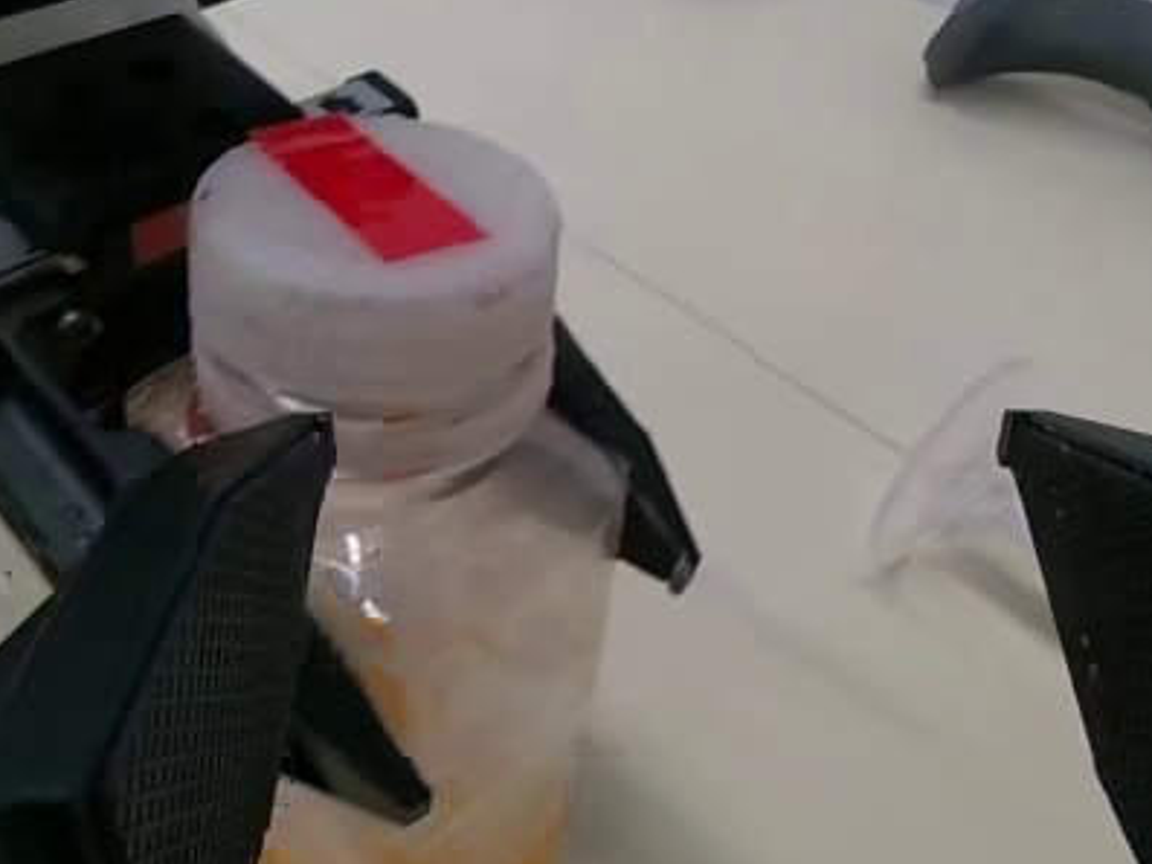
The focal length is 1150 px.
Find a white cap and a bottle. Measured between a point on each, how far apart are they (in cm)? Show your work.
White cap: pixel (425, 352), depth ~ 11.4 cm
Bottle: pixel (372, 259), depth ~ 11.5 cm
Gap across the image ~ 1.1 cm
Depth gap = 11.5 - 11.4 = 0.1 cm
Straight-line distance = sqrt(gap across the image**2 + depth gap**2) = sqrt(1.1**2 + 0.1**2) = 1.1 cm
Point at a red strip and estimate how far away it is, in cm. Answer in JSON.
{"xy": [332, 158], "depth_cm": 13.2}
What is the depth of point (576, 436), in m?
0.138
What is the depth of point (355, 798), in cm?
12.5
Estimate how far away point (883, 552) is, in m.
0.332
